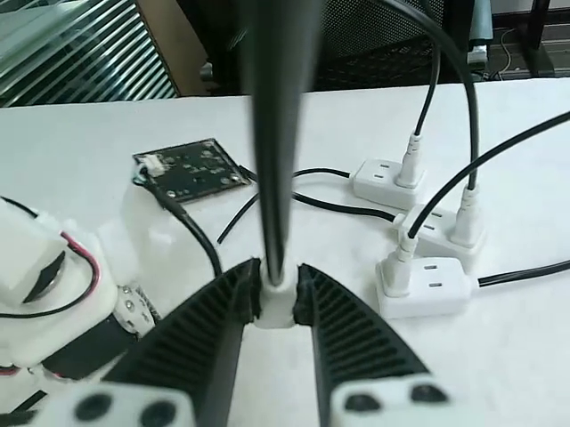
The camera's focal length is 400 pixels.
**Question:** Determine whether the point at (457, 307) is located at a distance greater than 15 centimeters from the camera. (Y/N)
**Answer:** Y.

**Question:** At what distance from the camera does the small white two-prong plug located at (275, 306) appear? In centimetres, please.
**Answer:** Approximately 12.3 centimeters.

**Question:** How much distance separates the camera from the white table located at (498, 374)? In centimetres, please.
**Answer:** Approximately 20.8 centimeters.

**Question:** Calculate the distance from the white table located at (498, 374) to the small white two-prong plug located at (275, 306). In centimetres, please.
**Answer:** Approximately 15.0 centimeters.

**Question:** does the point at (362, 273) exceed 10 centimeters in distance from the camera
(Y/N)
**Answer:** Y.

**Question:** Along the viewing direction, how far away is the point at (492, 338)? In centimetres, please.
**Answer:** Approximately 22.1 centimeters.

**Question:** Looking at this photo, what's the depth of the point at (501, 165)? In centimetres, please.
**Answer:** Approximately 31.1 centimeters.

